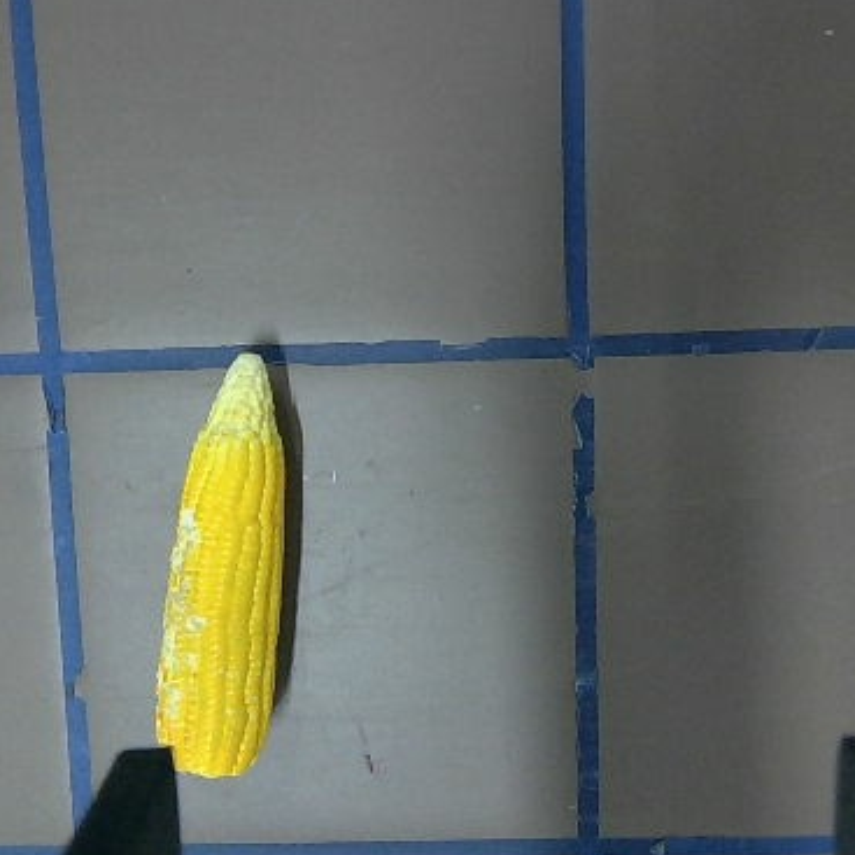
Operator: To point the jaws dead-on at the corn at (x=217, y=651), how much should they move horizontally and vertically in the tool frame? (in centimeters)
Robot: It's 9.7 cm to the left and 8.9 cm down in the gripper's frame.
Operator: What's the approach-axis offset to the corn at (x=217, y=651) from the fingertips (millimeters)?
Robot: 287 mm in the pointing direction.
